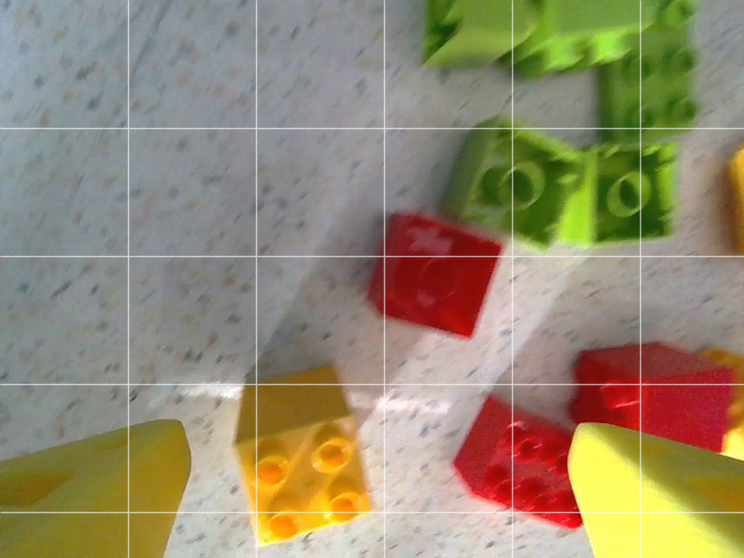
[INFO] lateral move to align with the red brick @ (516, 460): right by 4.7 centimeters
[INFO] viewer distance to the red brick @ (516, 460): 15.3 centimeters
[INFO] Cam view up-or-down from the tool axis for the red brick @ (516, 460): down
